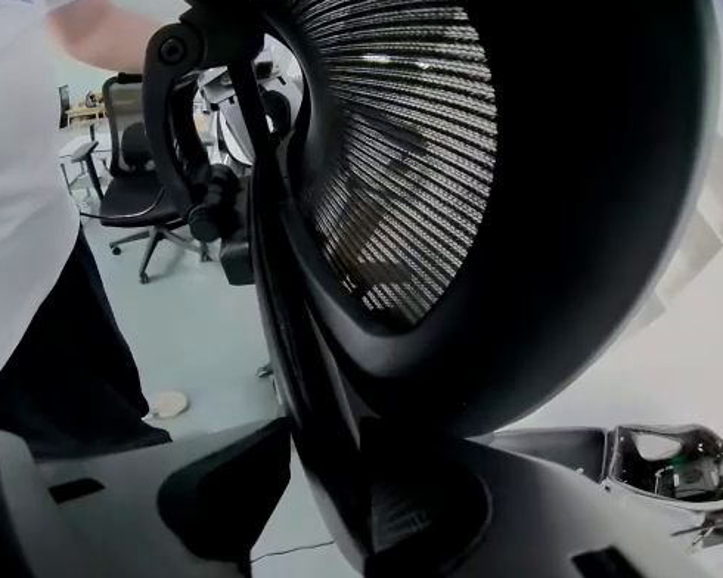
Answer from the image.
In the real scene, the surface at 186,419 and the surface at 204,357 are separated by 0.32m, point to point.
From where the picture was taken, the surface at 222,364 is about 0.92m away.
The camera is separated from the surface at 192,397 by 0.75m.
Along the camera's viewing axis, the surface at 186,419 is 0.68m out.
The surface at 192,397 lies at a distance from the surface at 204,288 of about 0.68m.
